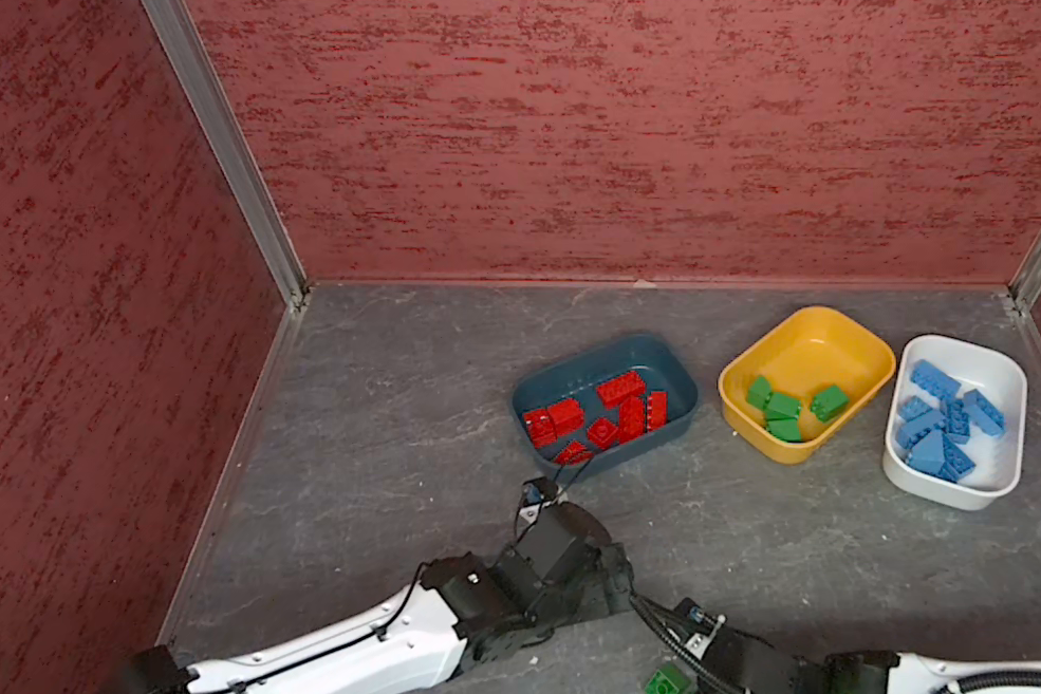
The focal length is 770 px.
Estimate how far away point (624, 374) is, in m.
1.10
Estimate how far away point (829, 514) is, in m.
0.98
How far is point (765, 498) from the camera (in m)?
1.01
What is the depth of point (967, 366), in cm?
108.7
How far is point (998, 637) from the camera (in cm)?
89.6
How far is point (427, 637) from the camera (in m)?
0.55
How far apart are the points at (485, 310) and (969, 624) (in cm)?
80.1
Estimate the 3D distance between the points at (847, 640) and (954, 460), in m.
0.29
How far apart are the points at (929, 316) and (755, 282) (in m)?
0.28
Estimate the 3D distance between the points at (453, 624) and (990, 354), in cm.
84.1
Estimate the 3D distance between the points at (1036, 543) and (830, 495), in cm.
25.7
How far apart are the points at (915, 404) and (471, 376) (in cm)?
63.7
